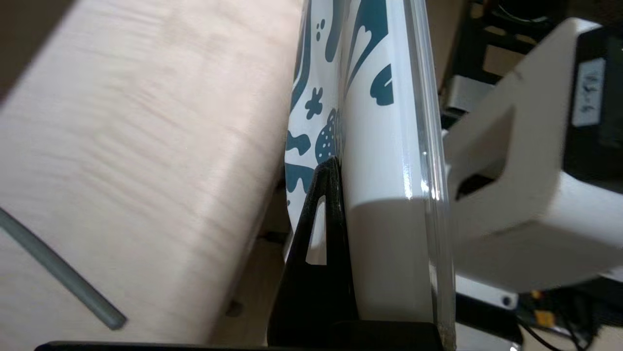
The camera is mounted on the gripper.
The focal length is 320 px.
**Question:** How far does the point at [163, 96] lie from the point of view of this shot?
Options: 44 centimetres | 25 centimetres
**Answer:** 25 centimetres

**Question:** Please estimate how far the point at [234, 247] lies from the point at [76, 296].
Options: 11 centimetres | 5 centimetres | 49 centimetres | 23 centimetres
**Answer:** 11 centimetres

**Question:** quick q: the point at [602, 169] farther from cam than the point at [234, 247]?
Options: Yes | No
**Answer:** No

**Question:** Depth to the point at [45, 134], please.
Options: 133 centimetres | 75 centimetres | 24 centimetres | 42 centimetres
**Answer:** 24 centimetres

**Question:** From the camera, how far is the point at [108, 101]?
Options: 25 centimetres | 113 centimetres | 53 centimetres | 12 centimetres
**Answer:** 25 centimetres

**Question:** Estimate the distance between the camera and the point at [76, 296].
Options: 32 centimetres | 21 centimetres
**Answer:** 21 centimetres

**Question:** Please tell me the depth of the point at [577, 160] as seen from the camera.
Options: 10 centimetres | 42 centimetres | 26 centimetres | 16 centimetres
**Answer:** 16 centimetres

